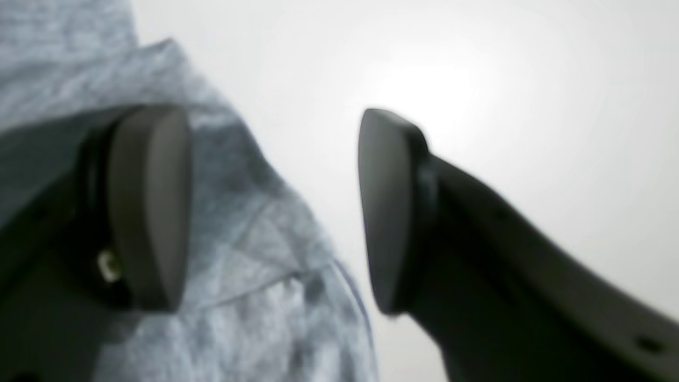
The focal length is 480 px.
Seen from the camera, the surface at (196, 91) lies at a depth of thirteen centimetres.
Measured from the camera, the surface at (304, 75) sits behind the surface at (398, 242) by five centimetres.
Between the surface at (39, 22) and the surface at (57, 289), the one lying at greater depth is the surface at (39, 22).
The distance from the camera to the surface at (270, 302) is fifteen centimetres.
The surface at (424, 39) has a depth from the camera of sixteen centimetres.
